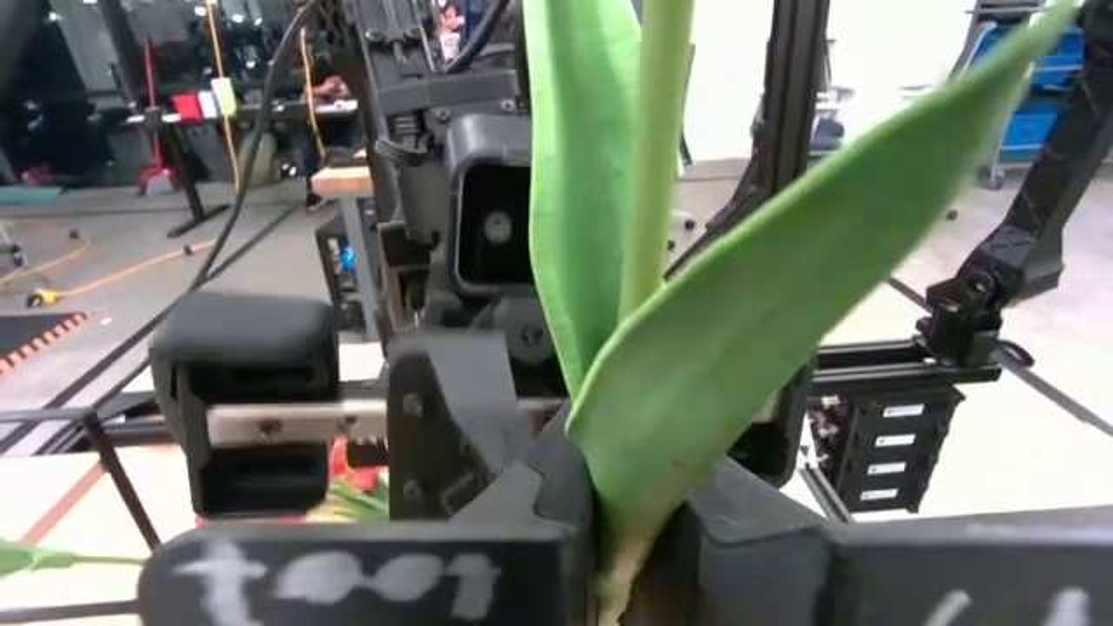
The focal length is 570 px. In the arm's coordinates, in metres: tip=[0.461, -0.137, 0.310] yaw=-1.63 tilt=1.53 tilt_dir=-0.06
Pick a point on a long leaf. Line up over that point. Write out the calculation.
Long leaf: pixel (693, 362)
Where the gripper would land: (612, 416)
Offset right in the picture ≈ 0.006 m
Offset up in the picture ≈ -0.038 m, ignoring height (the point only appears above the landing spot because of the viewpoint)
Picture right, in the arm's axes = (cos(yaw), sin(yaw)) = (cos(-1.63), sin(-1.63)) = (-0.059, -0.998)
Picture up, in the arm's axes = (-sin(yaw), cos(yaw)) = (0.998, -0.059)
Move = offset right × picture right + offset up × picture up = 0.006 × (-0.059, -0.998) + (-0.038) × (0.998, -0.059) = (-0.038, -0.004) m
Goal = tip + move = (0.461, -0.137) + (-0.038, -0.004) = (0.423, -0.141) m
Length of the move = √((-0.038)² + (-0.004)²) = 0.038 m
Already lined up (within 0.02 m)? 0.038 ≥ 0.02, so no
